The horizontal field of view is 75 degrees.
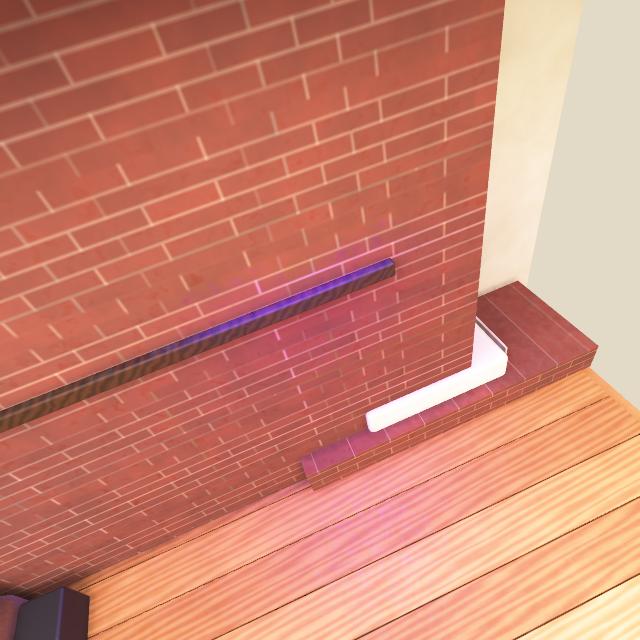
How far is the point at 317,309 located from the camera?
168.3 cm

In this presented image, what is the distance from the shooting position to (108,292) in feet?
4.36

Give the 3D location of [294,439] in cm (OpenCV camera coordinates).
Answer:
(-13.7, 64.2, 221.6)

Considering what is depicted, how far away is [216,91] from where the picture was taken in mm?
1080

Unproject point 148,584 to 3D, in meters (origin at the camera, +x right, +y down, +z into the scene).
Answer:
(-0.948, 1.463, 2.282)

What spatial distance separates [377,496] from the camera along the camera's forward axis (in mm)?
2368

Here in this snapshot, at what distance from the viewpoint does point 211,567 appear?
7.475 ft

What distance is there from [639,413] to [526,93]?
1.92 metres

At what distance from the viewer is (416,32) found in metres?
1.16

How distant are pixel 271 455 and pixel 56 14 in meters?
1.96

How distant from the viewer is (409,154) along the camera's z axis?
4.543 ft

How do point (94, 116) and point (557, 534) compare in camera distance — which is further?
point (557, 534)

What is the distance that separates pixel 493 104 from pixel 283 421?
1610 mm

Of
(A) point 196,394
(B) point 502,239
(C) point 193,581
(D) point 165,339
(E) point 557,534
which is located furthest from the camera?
(B) point 502,239

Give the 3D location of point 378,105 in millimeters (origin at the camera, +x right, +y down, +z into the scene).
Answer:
(177, -648, 1247)

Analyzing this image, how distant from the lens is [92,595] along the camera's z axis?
7.544 feet

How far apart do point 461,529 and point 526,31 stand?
2441mm

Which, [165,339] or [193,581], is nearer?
[165,339]

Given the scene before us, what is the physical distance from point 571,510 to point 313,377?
4.971ft

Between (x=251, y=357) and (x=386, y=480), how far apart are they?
1.25m

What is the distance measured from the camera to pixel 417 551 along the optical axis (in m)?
2.13

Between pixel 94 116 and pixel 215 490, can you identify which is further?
pixel 215 490

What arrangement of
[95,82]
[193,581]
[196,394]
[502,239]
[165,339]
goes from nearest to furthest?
[95,82] < [165,339] < [196,394] < [193,581] < [502,239]
